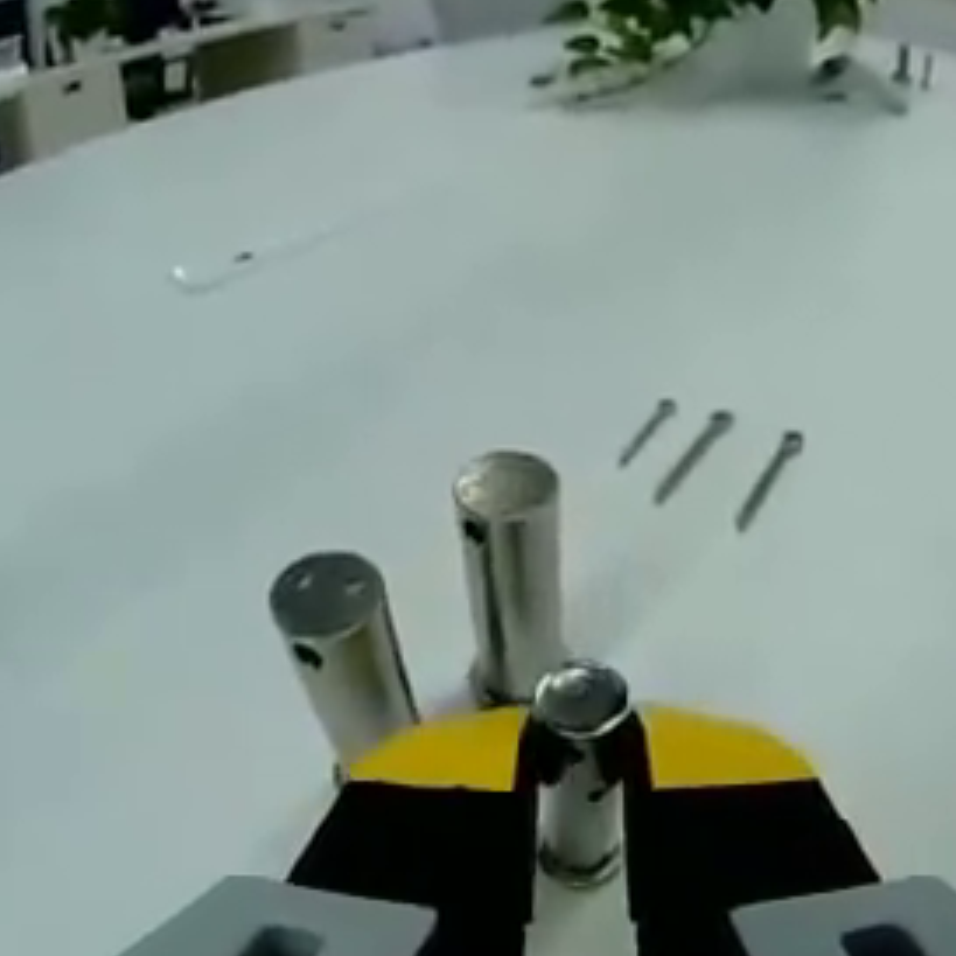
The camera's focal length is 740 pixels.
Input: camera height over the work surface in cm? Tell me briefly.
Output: The camera is 15.3cm above the work surface.
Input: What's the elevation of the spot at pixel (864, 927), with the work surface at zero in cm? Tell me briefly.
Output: Measured up from the work surface, the spot at pixel (864, 927) is at 8.2cm.
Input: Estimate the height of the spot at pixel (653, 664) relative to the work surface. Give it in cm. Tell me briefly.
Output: The spot at pixel (653, 664) is 0.0cm above the work surface.
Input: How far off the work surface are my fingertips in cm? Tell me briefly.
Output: The fingertips are 4.1cm off the work surface.
